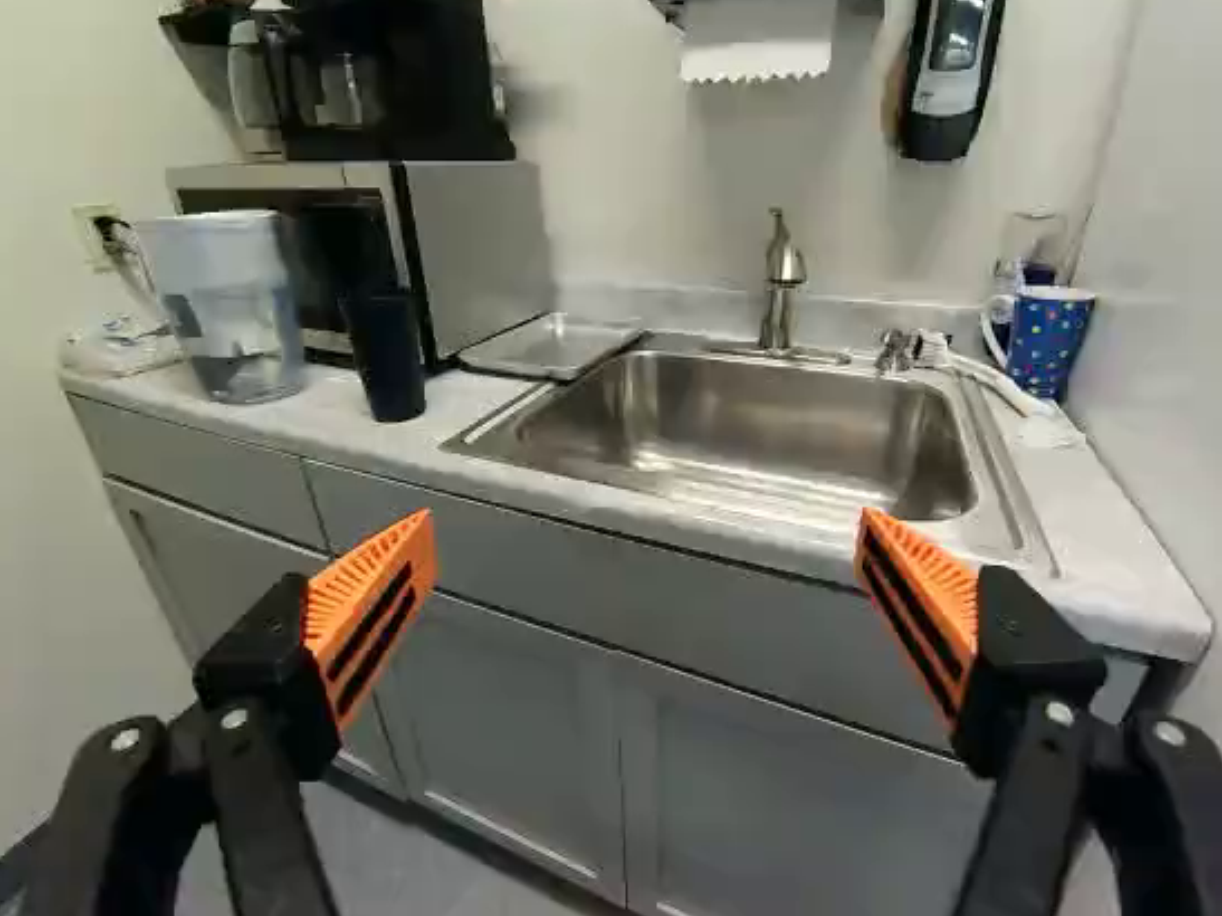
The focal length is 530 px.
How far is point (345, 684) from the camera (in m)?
0.13
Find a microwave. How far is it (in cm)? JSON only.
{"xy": [450, 235], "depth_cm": 82.2}
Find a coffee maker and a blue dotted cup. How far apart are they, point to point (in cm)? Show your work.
Coffee maker: pixel (376, 52), depth ≈ 81.5 cm
Blue dotted cup: pixel (1051, 313), depth ≈ 68.4 cm
Offset across the image ≈ 104.1 cm
Depth offset = 81.5 − 68.4 = 13.1 cm
Straight-line distance = √(offset across the image² + depth offset²) = √(104.1² + 13.1²) = 104.9 cm
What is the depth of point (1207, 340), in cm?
42.6
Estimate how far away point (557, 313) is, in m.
1.14
